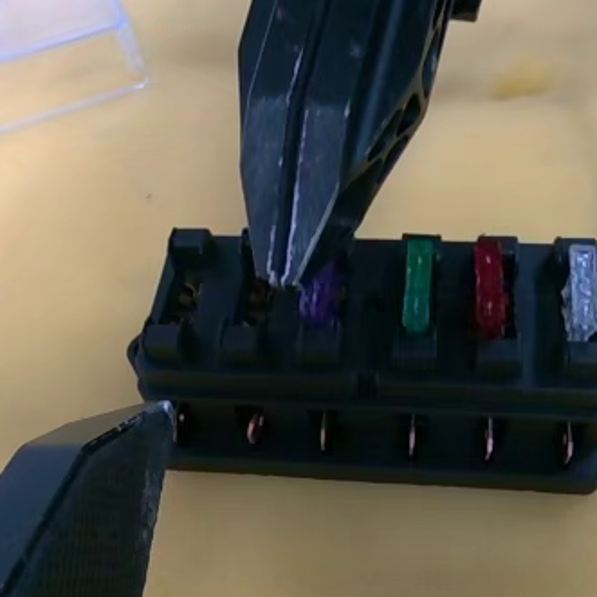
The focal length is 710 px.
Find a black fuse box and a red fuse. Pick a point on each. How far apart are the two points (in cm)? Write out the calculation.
Black fuse box: at (356, 397), depth: about 13.0 cm
Red fuse: at (487, 253), depth: about 13.0 cm
Gap in the image plane: about 3.6 cm
Depth gap = 13.0 - 13.0 = 0.0 cm
Distance = sqrt(gap in the image plane^2 + depth gap^2) = sqrt(3.6^2 + 0.0^2) = 3.6 cm
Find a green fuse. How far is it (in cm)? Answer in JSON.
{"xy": [419, 251], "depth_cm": 13.0}
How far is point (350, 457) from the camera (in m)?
0.139
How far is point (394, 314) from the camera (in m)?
0.132
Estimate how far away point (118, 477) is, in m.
0.080
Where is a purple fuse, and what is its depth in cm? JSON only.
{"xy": [320, 302], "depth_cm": 12.8}
